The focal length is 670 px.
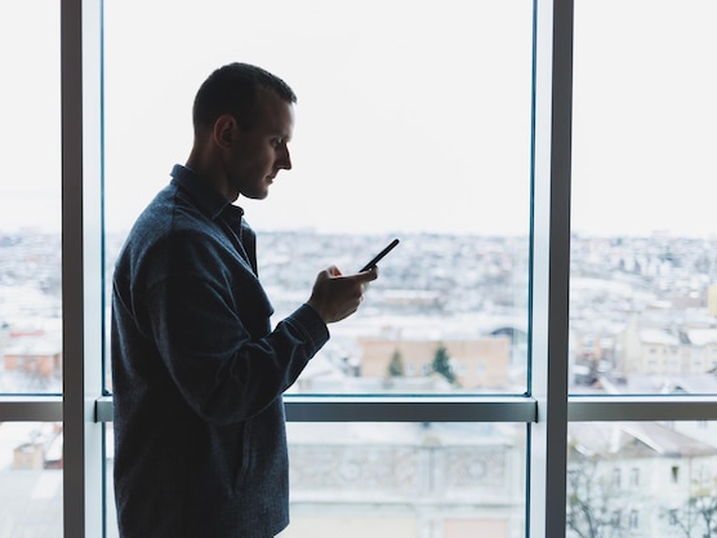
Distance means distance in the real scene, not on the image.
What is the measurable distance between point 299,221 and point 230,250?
554 mm

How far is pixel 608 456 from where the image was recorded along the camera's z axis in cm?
174

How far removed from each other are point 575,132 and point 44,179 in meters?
1.34

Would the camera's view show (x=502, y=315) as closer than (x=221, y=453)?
No

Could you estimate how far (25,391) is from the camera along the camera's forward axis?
1677 millimetres

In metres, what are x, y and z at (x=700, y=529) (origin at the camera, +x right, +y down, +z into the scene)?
(0.91, 0.69, 1.80)

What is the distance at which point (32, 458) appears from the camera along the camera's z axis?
1.69 meters

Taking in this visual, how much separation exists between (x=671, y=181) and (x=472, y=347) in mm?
659

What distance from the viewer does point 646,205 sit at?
1723 mm

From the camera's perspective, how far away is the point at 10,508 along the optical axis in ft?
5.65

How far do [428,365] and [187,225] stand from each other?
84 centimetres

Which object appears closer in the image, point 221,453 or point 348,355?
point 221,453

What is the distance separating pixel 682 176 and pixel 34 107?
5.42 ft

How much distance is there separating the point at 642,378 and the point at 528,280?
1.28 feet

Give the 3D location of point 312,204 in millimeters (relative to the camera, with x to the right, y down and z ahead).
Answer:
(-116, -164, 1700)

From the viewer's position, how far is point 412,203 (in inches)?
67.1

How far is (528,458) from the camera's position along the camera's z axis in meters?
1.74

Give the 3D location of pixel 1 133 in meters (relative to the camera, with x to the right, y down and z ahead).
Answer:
(-0.90, -0.34, 1.67)

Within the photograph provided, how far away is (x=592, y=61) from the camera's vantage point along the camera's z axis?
66.5 inches

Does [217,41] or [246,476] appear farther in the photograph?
[217,41]

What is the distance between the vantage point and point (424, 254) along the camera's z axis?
67.3 inches
